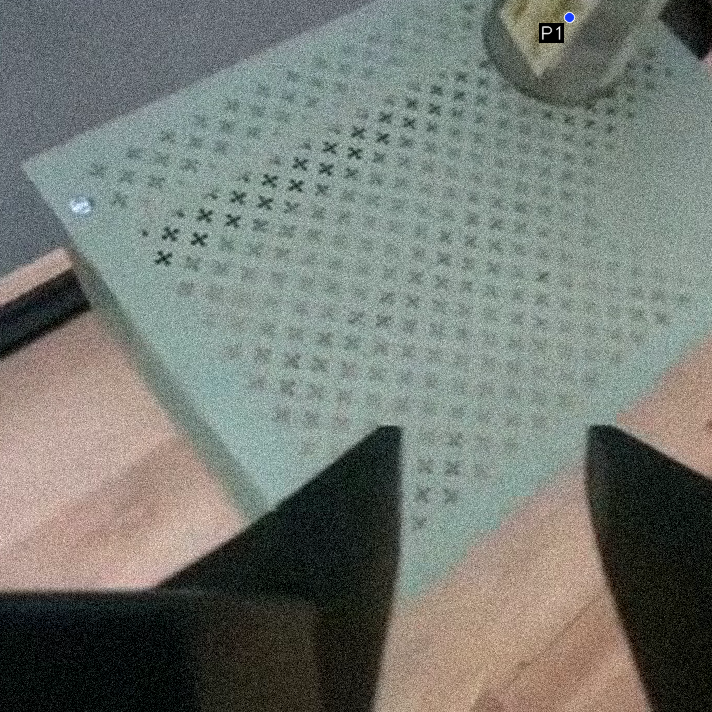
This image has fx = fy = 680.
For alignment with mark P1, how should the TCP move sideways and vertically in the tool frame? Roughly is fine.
4cm right / 9cm up
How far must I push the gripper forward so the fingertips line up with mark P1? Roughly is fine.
22cm
